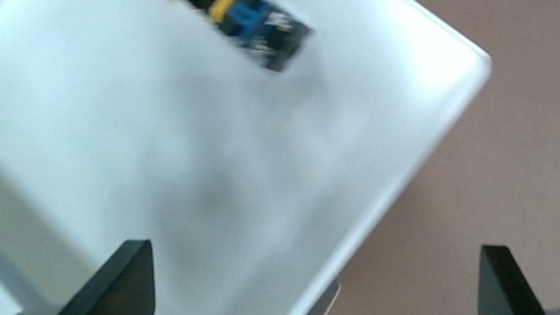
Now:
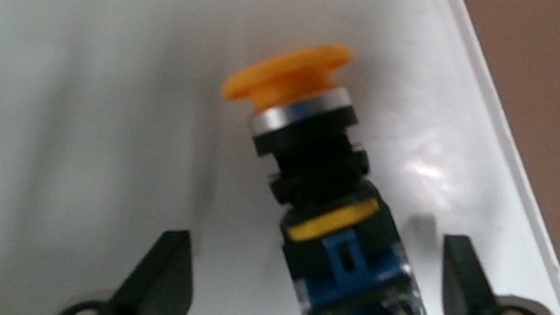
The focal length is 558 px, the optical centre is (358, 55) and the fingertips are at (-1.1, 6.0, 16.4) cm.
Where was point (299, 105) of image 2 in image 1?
out of view
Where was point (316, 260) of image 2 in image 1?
[232, 23]
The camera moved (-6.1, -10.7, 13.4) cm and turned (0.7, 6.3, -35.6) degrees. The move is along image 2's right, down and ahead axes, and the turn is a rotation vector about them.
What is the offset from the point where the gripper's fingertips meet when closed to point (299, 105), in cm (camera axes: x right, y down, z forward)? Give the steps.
In image 1: out of view, so can't triangulate
Estimated depth ≈ 14.6 cm
Right of the camera = (x - centre x) · depth / focal length = (299 - 358) · 14.6 / 558 = -1.5 cm
Down from the camera = (y - centre y) · depth / focal length = (105 - 55) · 14.6 / 558 = 1.3 cm
Offset = (right, down, depth) - fingertips = (-1.5, 1.3, 14.6) - (-1.1, 6.0, 16.4) = (-0.4, -4.7, -1.8) cm
Between the fingers? no
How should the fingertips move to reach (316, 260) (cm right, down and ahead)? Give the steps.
In image 1: (232, 23)
Lens distortion: small
Corrected for the turn = (232, 23) rotated by (-0.7, -6.3, 35.6) degrees = (212, -59)
Disparity in y = -59 - 260 = -319 px
Pixels from centre = -59 - 55 = -114 px
Depth = (focal length · move down - pixels from centre · move ahead) / disparity = (558 · (-10.7) - (-114) · 13.4) / (-319) = (-5970.6 - (-1527.6)) / (-319) = -4443 / (-319) = 13.9 cm
Right of the camera = (x - centre x) · depth / focal length = (316 - 358) · 13.9 / 558 = -1.0 cm
Down from the camera = (y - centre y) · depth / focal length = (260 - 55) · 13.9 / 558 = 5.1 cm
Offset = (right, down, depth) - fingertips = (-1.0, 5.1, 13.9) - (-1.1, 6.0, 16.4) = (0.1, -0.9, -2.5) cm
Between the fingers? maybe
